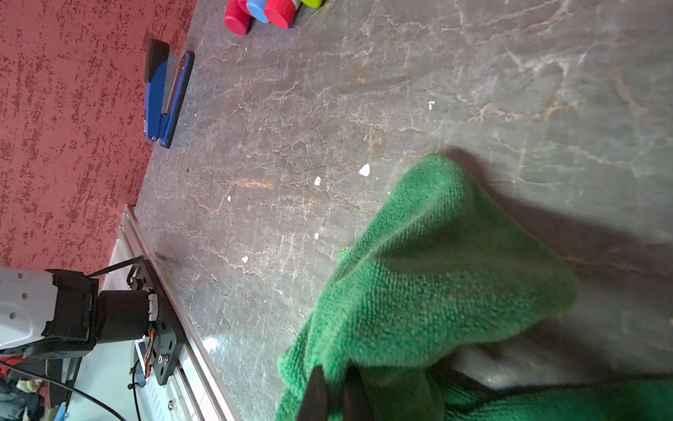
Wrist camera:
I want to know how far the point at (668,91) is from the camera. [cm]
About 11.8 cm.
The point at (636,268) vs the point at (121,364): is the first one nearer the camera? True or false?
True.
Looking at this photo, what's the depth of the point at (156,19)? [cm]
Around 55.5 cm.
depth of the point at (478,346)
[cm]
14.5 cm from the camera.
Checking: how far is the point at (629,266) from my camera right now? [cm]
About 11.6 cm from the camera.
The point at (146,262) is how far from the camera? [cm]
It's roughly 46.3 cm from the lens.
